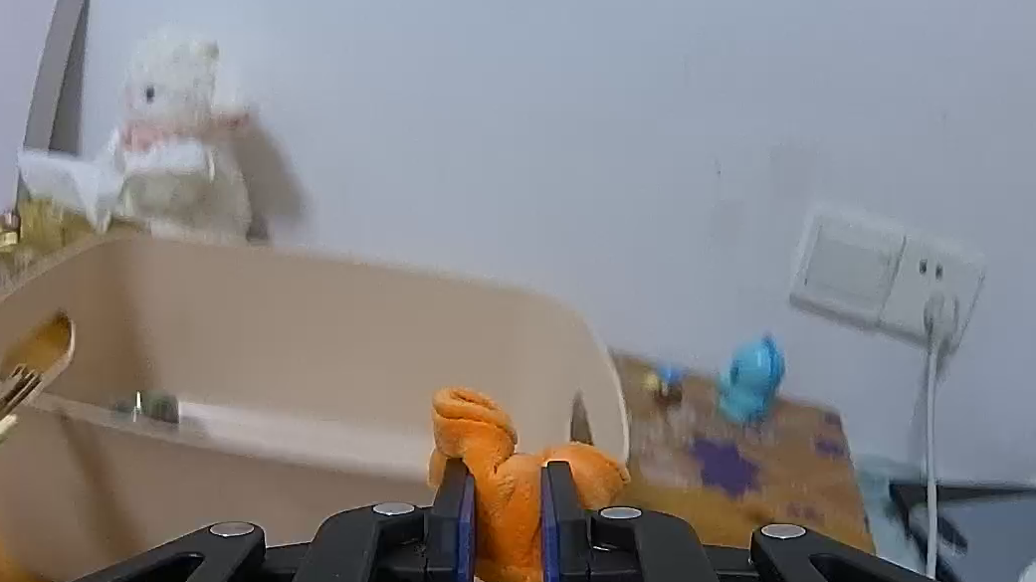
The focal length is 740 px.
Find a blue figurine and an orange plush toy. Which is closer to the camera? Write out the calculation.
Blue figurine: at (753, 375), depth: about 55.0 cm
Orange plush toy: at (472, 425), depth: about 13.6 cm
Depths: 13.6 < 55.0
Closer to the camera: orange plush toy
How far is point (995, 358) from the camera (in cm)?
57.3
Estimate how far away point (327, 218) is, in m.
0.679
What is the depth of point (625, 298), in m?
0.638
